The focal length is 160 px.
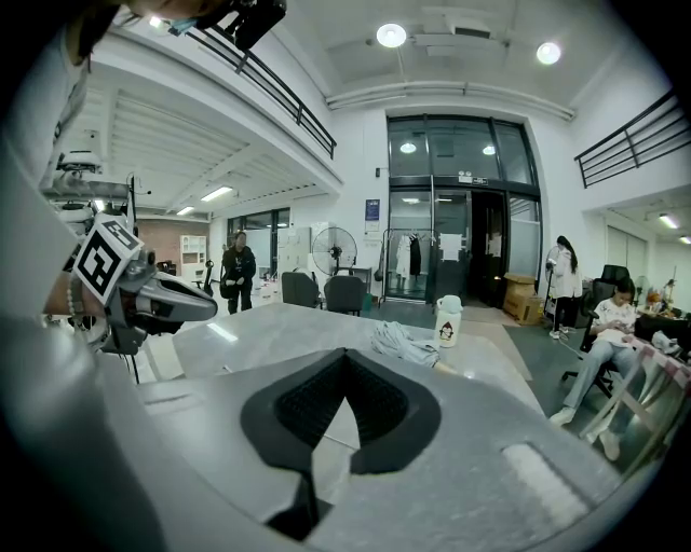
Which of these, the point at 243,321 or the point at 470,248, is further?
the point at 470,248

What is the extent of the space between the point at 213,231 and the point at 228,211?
2.949 feet

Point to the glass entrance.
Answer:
(455, 150)

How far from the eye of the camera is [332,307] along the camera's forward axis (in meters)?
1.652

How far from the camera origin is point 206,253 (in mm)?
4732

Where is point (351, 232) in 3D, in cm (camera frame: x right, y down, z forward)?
(12.0, -77.2, 332.2)

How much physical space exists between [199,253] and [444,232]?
7034mm

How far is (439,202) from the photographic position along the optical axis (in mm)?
2912

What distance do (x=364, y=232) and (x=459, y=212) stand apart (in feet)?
6.556

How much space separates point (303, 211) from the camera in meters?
3.698

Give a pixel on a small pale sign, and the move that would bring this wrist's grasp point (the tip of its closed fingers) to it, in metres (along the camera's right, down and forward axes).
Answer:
(463,178), offset (2.369, -1.879, 2.482)

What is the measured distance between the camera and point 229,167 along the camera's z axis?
6.525ft

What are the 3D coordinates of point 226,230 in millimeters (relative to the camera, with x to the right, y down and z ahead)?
(-3905, -1289, 4565)

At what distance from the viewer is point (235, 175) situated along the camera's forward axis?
2.587m

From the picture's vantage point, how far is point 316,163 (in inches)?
95.10

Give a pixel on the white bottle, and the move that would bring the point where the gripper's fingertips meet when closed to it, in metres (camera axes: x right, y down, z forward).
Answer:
[447,320], offset (0.354, 0.122, 0.383)

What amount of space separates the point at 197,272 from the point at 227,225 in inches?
75.04

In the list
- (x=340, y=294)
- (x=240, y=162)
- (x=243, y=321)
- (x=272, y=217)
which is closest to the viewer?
(x=243, y=321)

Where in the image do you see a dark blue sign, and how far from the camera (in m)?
(371, 210), 3.150 m

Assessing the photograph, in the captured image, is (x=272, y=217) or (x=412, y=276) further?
(x=272, y=217)

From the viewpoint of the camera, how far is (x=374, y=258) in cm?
321.6
